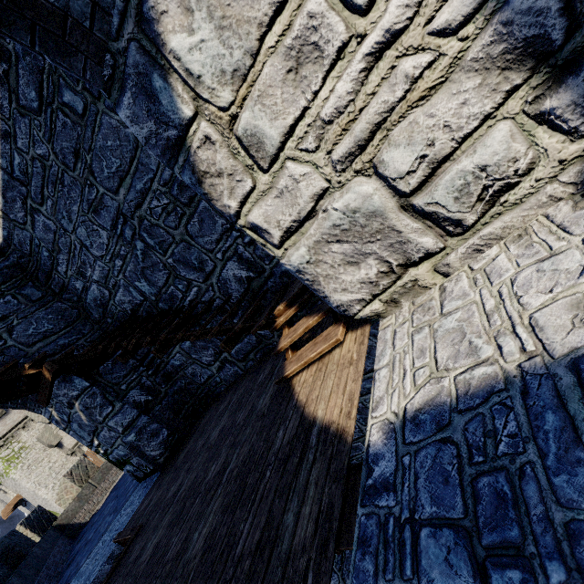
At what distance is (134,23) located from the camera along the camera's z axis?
1954 mm

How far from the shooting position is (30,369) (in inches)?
198

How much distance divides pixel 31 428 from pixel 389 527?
4319cm

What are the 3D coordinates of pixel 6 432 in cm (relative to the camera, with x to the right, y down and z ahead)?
(-2887, 1427, 2956)

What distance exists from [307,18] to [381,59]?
483 millimetres

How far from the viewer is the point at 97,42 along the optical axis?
6.82 feet

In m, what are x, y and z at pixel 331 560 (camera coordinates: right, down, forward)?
(0.18, 1.23, 1.34)

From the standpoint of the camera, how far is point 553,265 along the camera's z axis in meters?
1.47

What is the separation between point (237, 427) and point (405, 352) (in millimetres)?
2798

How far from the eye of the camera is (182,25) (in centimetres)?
187

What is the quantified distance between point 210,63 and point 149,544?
5032mm

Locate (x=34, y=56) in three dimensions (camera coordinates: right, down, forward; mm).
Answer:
(-3531, -3231, 4000)

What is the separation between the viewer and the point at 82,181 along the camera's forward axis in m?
4.89

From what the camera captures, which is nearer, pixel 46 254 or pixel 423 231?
pixel 423 231

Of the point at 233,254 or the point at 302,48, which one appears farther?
the point at 233,254

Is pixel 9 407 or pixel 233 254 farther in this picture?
pixel 9 407

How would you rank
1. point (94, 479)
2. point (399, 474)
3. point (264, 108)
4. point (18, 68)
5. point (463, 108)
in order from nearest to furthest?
1. point (399, 474)
2. point (463, 108)
3. point (264, 108)
4. point (18, 68)
5. point (94, 479)

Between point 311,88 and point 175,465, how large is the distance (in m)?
6.17

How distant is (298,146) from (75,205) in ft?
16.7

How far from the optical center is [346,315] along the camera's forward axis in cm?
269

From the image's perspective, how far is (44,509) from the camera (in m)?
11.9

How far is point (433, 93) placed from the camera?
5.46 ft

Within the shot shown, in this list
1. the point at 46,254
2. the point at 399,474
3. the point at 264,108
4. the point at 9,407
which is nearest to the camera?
the point at 399,474
